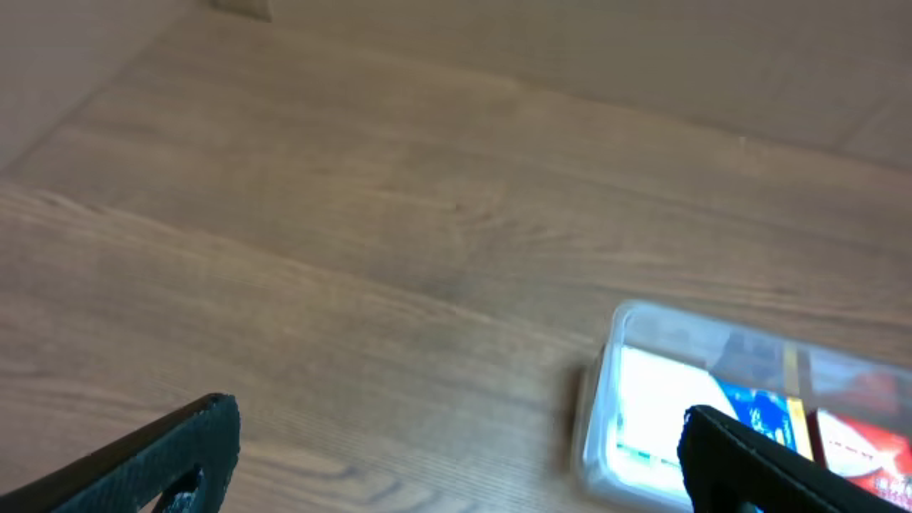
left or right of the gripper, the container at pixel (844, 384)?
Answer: right
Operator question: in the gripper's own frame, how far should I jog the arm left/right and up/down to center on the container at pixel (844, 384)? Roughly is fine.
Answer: right by 296 mm and down by 169 mm
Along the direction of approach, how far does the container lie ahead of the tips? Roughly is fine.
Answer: 203 mm
